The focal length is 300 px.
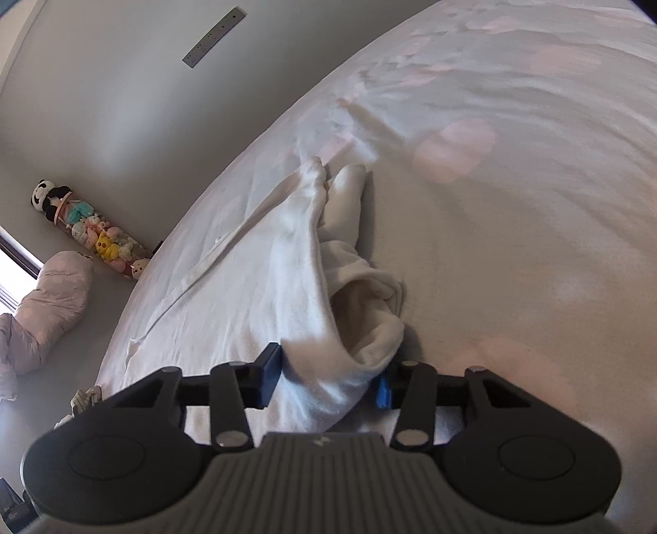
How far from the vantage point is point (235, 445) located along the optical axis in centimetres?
5.4

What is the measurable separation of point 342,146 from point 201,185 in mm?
1743

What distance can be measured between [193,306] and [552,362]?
0.372m

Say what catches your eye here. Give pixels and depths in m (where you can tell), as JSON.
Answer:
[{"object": "bed sheet", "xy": [513, 247], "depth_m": 0.126}, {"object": "pink cushion", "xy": [53, 296]}]

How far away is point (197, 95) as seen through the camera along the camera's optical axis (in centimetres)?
146.1

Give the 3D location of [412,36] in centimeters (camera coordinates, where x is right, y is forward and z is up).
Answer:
(19.8, 50.4, 53.2)

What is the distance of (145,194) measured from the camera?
70.50 inches

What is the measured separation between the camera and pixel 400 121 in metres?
0.278

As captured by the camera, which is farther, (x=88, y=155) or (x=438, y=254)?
(x=88, y=155)

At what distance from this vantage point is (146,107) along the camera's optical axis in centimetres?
143.9

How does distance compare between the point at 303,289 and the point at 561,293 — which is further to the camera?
the point at 303,289

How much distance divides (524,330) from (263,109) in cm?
182.0

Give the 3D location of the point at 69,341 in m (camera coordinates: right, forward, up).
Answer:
(-1.503, 1.330, -0.387)

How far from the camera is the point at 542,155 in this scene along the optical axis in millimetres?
136

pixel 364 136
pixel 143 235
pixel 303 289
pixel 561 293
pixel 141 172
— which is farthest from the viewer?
pixel 143 235

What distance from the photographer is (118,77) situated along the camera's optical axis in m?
1.265

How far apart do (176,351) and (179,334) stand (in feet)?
0.087

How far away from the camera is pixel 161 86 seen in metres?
1.381
